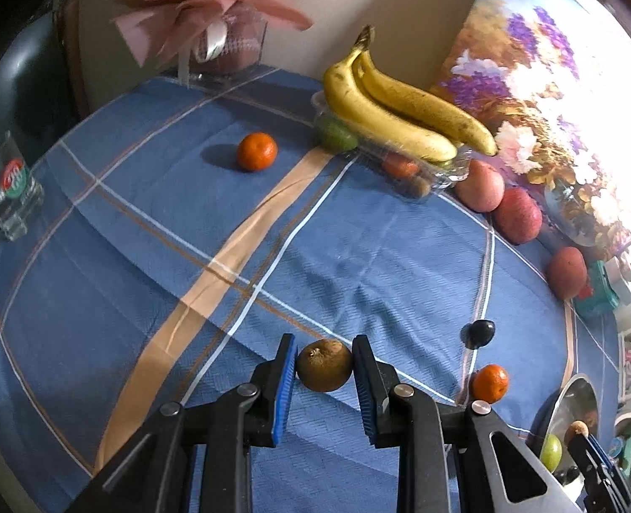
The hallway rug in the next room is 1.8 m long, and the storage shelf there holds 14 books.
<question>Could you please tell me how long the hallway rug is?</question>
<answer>The hallway rug is 1.8 m long.</answer>
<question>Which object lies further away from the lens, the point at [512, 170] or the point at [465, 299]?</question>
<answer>the point at [512, 170]</answer>
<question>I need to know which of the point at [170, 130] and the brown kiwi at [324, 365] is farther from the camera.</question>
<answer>the point at [170, 130]</answer>
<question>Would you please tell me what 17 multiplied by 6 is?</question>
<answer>17 multiplied by 6 is 102.</answer>
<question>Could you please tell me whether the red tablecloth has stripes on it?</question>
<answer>The tablecloth does have stripes, but it is blue rather than red.</answer>
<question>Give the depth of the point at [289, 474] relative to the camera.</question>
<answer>127 mm</answer>
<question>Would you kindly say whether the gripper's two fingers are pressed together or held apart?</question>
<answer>The two fingers are held apart, with a round brown fruit between them.</answer>
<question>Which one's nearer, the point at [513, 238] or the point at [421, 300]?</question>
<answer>the point at [421, 300]</answer>
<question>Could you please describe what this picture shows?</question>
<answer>A black two-fingered gripper reaches over a table with a blue striped cloth, with a round brown fruit between its fingers and bananas, orange fruits and other items around the table.</answer>
